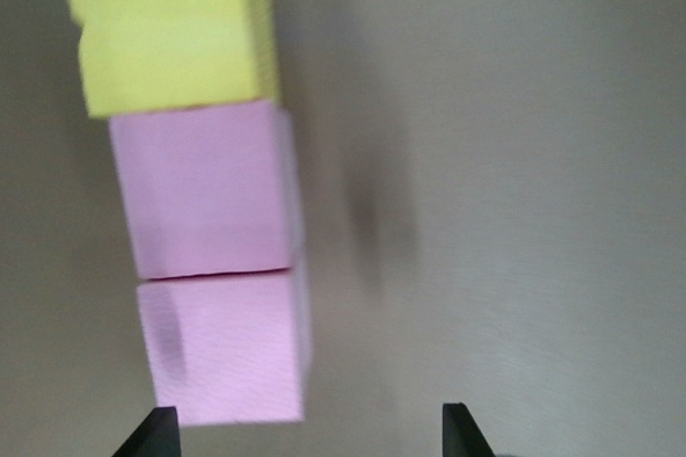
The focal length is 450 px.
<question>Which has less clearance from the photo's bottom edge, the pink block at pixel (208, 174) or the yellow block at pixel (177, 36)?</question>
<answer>The pink block.</answer>
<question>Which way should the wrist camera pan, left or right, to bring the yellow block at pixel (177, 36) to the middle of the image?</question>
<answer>Left.</answer>
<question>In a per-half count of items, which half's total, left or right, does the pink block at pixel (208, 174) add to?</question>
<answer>Left.</answer>
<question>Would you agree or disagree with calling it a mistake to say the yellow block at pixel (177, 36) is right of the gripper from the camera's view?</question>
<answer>Agree.</answer>
